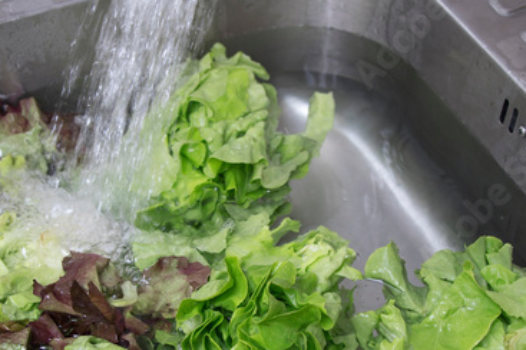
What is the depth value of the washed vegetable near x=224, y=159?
about 96.3 cm
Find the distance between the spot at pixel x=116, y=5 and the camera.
about 106.7 cm
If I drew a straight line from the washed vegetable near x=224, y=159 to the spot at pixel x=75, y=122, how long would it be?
about 20.3 cm
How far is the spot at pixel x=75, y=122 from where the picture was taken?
about 108.2 cm
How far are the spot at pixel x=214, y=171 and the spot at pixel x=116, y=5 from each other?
about 22.4 cm
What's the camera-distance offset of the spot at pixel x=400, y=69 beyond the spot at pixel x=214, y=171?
about 15.4 cm
